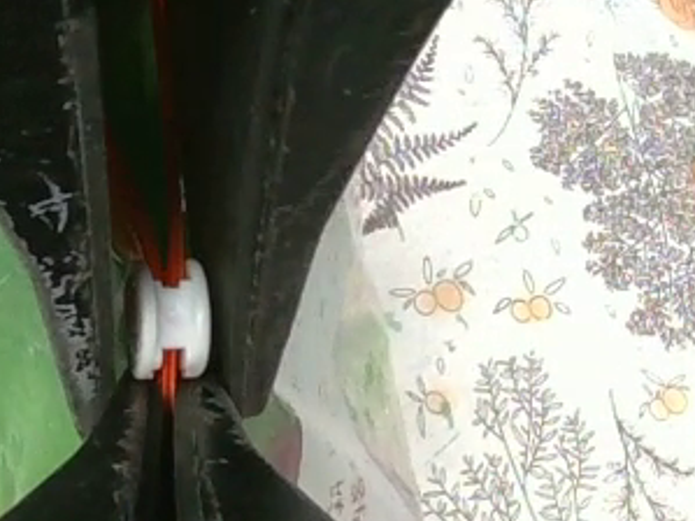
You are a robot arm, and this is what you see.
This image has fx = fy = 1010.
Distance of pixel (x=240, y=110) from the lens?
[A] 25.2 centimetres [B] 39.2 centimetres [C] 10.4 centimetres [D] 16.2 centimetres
[C] 10.4 centimetres
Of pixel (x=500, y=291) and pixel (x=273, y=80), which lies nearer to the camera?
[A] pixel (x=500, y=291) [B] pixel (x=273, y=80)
[B] pixel (x=273, y=80)
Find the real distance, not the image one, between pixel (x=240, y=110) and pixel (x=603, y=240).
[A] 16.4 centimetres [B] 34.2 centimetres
[B] 34.2 centimetres
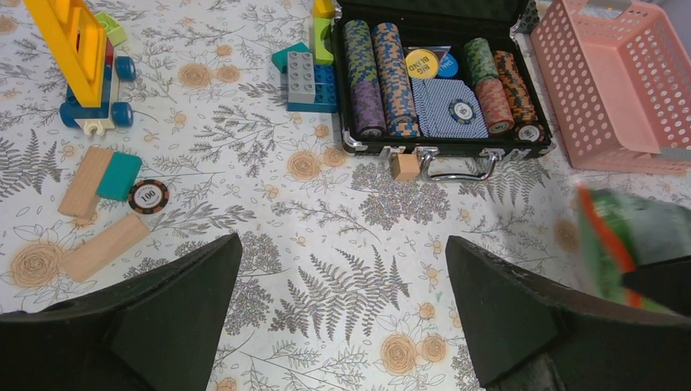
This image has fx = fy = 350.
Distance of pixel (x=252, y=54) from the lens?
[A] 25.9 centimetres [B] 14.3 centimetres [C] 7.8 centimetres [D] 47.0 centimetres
[D] 47.0 centimetres
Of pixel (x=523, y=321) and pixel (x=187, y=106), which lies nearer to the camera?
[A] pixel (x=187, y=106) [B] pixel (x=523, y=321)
[B] pixel (x=523, y=321)
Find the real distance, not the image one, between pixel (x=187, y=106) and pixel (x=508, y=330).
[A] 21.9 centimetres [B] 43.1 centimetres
[B] 43.1 centimetres
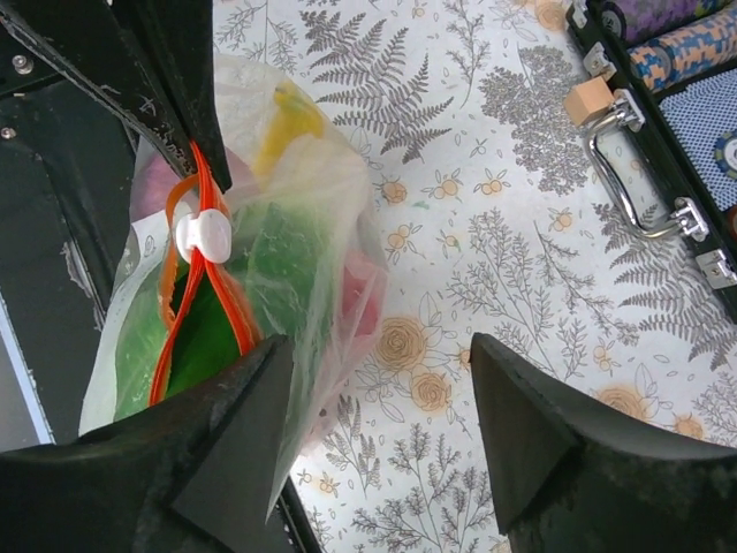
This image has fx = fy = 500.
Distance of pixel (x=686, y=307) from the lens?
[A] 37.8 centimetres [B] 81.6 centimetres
[A] 37.8 centimetres
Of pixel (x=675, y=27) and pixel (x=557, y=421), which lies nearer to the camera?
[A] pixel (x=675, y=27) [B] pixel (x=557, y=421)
[B] pixel (x=557, y=421)
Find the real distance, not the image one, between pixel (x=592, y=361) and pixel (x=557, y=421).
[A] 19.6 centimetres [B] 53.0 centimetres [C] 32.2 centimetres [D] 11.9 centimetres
[C] 32.2 centimetres
